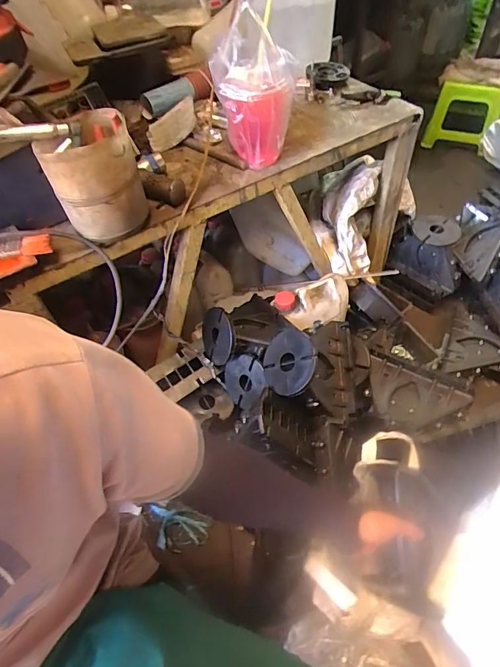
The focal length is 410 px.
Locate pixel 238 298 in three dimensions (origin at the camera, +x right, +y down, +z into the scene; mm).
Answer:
(-31, -94, 1090)

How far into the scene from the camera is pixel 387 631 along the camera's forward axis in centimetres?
70.4

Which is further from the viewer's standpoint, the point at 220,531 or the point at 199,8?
the point at 199,8

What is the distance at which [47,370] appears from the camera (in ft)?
0.731

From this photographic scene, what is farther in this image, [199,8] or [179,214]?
[199,8]

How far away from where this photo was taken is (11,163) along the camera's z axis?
0.611m

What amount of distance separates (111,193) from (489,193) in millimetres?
1281

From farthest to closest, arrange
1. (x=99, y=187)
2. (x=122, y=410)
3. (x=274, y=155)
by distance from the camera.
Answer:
(x=274, y=155), (x=99, y=187), (x=122, y=410)

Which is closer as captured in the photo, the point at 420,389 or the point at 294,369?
the point at 294,369

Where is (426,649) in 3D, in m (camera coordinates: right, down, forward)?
(0.309, 0.554, 0.734)

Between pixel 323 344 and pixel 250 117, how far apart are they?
1.432 ft

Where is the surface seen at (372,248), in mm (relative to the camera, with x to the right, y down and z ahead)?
(331, -230, 1116)

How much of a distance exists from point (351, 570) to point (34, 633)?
424 millimetres

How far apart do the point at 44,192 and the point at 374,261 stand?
0.824 meters

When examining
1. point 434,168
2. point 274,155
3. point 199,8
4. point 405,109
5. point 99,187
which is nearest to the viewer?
point 99,187

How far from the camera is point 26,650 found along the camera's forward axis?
1.287ft

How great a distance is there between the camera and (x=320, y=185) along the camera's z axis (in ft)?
3.888

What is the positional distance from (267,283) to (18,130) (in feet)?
2.172

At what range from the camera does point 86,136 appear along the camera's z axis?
0.644 meters

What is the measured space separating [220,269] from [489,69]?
161.0 cm

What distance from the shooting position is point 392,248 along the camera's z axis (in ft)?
4.082

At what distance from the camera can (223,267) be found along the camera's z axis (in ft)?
3.422

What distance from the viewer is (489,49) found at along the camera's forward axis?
6.582 ft
